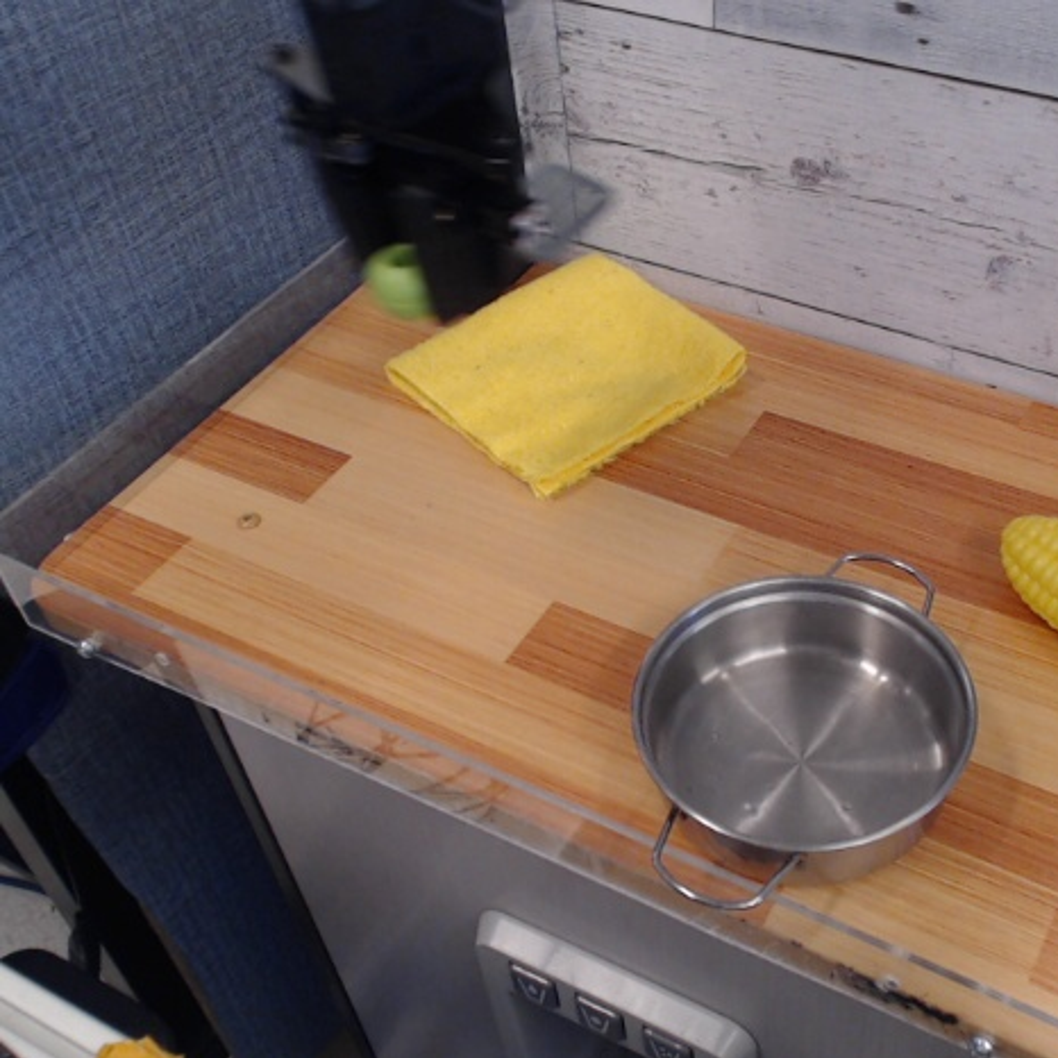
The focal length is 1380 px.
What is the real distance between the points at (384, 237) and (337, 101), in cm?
5.3
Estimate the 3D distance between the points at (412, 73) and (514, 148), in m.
0.036
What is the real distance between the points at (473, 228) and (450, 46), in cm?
4.9
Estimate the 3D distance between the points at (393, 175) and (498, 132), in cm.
4.6
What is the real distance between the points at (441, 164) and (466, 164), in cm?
0.7
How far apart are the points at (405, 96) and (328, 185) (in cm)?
5.1
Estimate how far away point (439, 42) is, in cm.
37.2
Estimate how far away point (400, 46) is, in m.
0.363
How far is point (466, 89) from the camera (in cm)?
38.6
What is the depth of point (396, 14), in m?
0.357
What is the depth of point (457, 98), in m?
0.384
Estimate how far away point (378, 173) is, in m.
0.405
